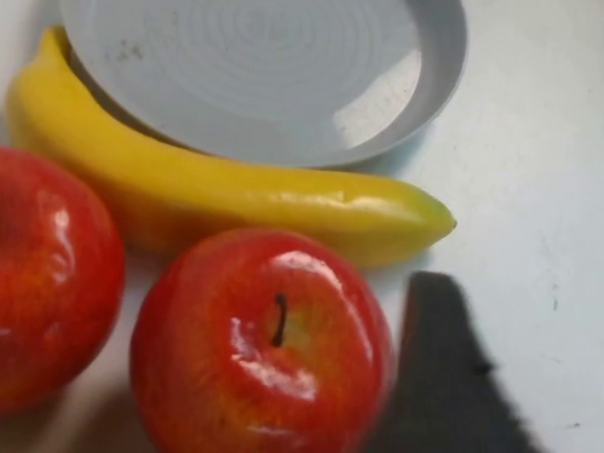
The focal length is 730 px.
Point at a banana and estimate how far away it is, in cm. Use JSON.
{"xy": [212, 189], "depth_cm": 25.6}
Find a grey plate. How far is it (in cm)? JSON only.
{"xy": [260, 17], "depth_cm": 34.5}
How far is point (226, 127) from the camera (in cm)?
31.0
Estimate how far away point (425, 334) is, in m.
0.088
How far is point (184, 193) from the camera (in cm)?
25.4
